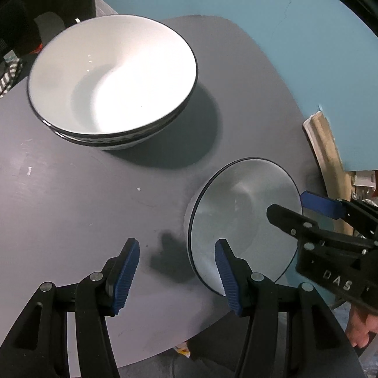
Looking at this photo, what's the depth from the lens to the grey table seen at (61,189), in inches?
~5.2 inches
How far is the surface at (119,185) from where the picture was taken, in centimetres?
~15.0 centimetres
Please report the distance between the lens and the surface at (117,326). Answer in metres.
~0.139 metres
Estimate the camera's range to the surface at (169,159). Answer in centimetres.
~16.4 centimetres
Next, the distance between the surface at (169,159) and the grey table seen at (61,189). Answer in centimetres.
~10.6 centimetres
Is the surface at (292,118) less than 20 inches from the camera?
yes
